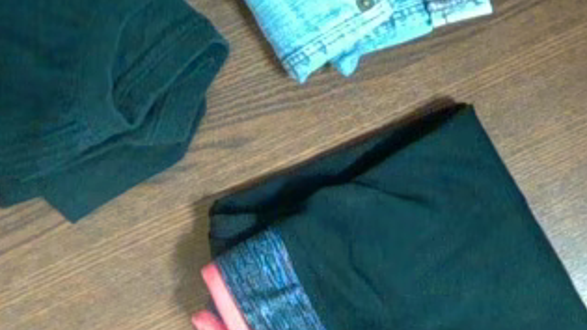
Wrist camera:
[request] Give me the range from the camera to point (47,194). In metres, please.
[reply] 0.344 metres
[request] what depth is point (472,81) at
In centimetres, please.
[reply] 37.7 centimetres
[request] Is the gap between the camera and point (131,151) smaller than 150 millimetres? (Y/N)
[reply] N
